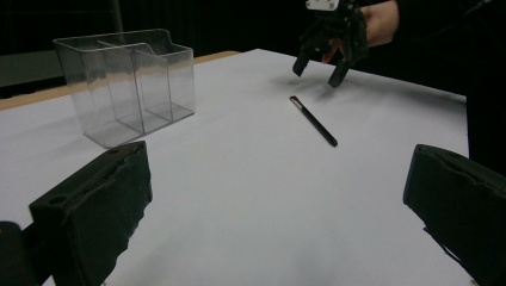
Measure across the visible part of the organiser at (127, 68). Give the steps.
True size ≈ 13.0 cm
Opposite edges: (72, 94), (192, 82)
Size in the image = √((192 - 72)² + (94 - 82)²) = 121 px
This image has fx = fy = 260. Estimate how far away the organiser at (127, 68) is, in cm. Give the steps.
Distance = focal length × true size / size in the image = 260 × 13.0 / 121 = 27.9 cm
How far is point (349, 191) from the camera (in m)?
0.242
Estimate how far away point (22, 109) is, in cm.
33.8
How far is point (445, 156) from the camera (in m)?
0.076
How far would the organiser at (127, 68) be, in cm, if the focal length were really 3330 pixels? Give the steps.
Distance = focal length × true size / size in the image = 3330 × 13.0 / 121 = 357.8 cm
